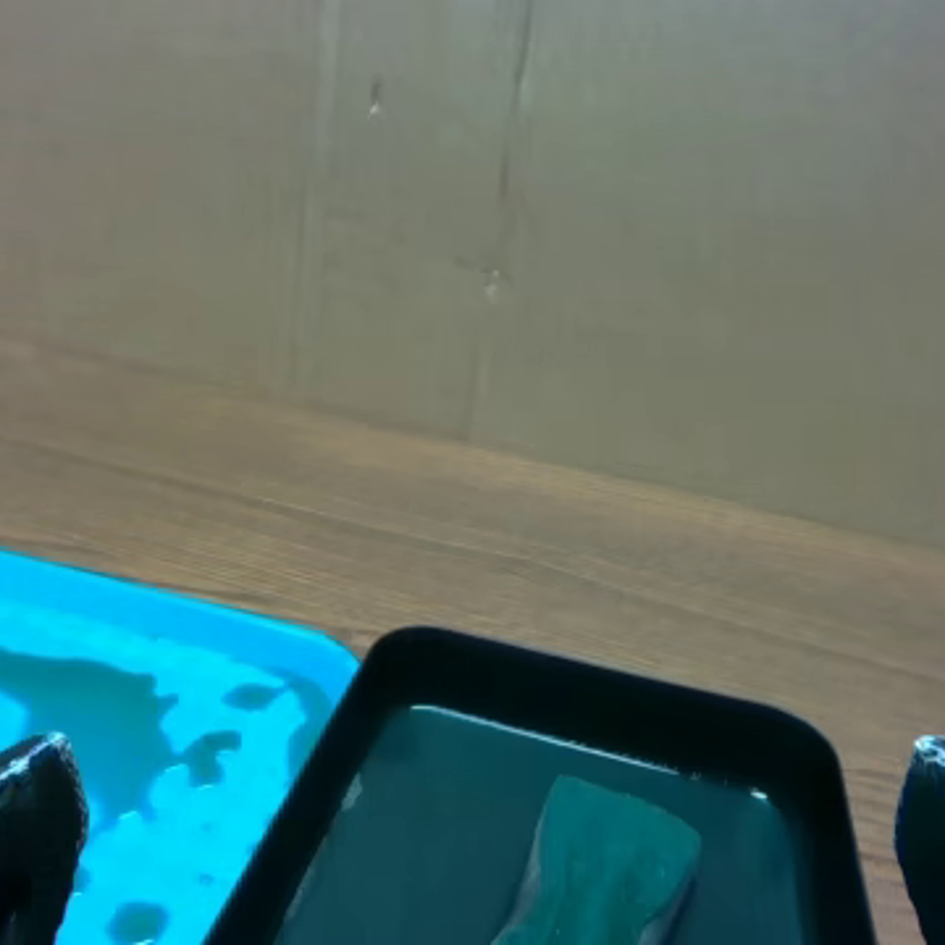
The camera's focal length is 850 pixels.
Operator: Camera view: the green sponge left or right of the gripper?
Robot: right
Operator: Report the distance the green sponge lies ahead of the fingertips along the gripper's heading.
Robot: 0.132m
